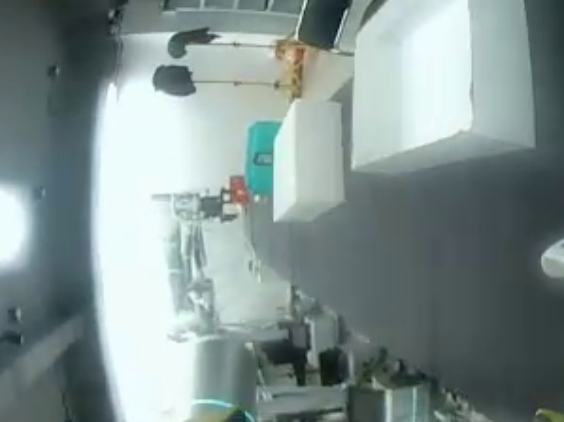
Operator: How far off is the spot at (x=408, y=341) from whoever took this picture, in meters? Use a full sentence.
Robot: Along the camera's viewing axis, the spot at (x=408, y=341) is 0.716m out.
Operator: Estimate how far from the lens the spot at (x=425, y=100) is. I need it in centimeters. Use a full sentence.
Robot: The distance between the lens and the spot at (x=425, y=100) is 66.3cm.
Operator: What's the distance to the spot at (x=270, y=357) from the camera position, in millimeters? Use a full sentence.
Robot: From where the picture was taken, the spot at (x=270, y=357) is about 3918mm away.
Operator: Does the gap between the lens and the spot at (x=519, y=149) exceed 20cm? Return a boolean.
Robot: true
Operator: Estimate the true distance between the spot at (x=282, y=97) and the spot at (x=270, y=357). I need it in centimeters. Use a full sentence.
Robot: The distance of the spot at (x=282, y=97) from the spot at (x=270, y=357) is about 291.7cm.
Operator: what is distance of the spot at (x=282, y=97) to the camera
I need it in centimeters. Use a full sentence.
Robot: From the lens, the spot at (x=282, y=97) is about 462.7cm away.
